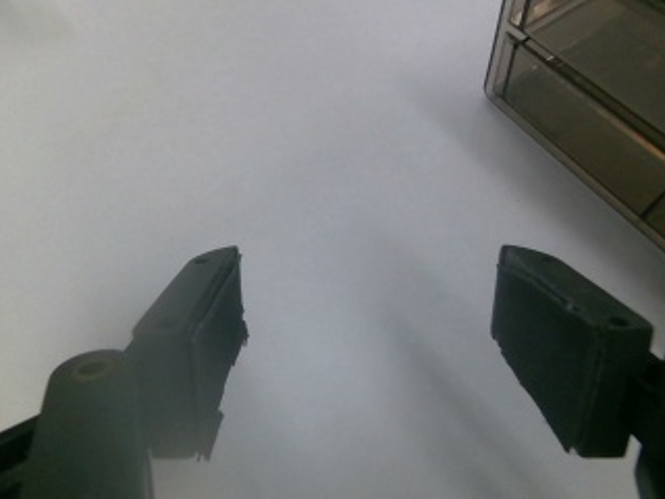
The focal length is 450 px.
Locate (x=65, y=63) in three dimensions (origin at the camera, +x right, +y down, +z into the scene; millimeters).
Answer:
(-154, -108, 257)

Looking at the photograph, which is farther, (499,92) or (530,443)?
(499,92)

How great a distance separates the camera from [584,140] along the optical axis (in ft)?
0.53

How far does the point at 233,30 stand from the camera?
0.805 ft

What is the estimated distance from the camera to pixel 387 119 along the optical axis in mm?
202

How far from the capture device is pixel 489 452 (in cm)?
14.1

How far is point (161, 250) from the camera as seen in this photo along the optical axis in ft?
0.63

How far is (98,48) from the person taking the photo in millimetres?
258

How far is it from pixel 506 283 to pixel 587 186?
10.3 cm

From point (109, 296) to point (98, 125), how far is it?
99 mm

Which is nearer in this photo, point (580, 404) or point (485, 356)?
point (580, 404)

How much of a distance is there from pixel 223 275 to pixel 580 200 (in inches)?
5.61

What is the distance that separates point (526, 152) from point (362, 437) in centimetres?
12.7

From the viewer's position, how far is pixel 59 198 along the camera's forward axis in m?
0.21

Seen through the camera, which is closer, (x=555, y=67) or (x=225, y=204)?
(x=555, y=67)

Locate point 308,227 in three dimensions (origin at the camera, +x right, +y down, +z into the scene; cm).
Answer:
(-1.0, -0.9, 18.5)

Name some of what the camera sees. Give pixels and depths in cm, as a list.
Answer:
- box (639, 115): 13.6 cm

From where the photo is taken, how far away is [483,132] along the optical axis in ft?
0.63
